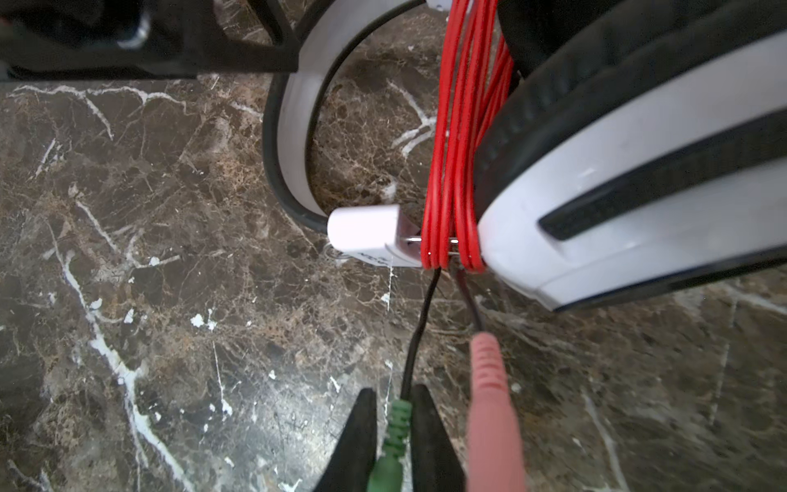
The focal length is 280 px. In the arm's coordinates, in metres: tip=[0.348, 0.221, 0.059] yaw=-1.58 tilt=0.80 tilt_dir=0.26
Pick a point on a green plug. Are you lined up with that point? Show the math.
Green plug: pixel (389, 470)
Spot straight below the gripper: (389, 399)
Error right in the picture ≈ 0.004 m
Error up in the picture ≈ -0.013 m
Picture right, in the arm's axes = (cos(yaw), sin(yaw)) = (cos(-1.58), sin(-1.58)) = (-0.009, -1.000)
Picture up, in the arm's axes = (-sin(yaw), cos(yaw)) = (1.000, -0.009)
Move = error right · picture right + error up · picture up = 0.004 · (-0.009, -1.000) + (-0.013) · (1.000, -0.009) = (-0.013, -0.004) m
Target = tip + move = (0.348, 0.221) + (-0.013, -0.004) = (0.335, 0.217) m
Distance to move = √((-0.013)² + (-0.004)²) = 0.014 m
Lined up (within 0.02 m)? 0.014 < 0.02, so yes
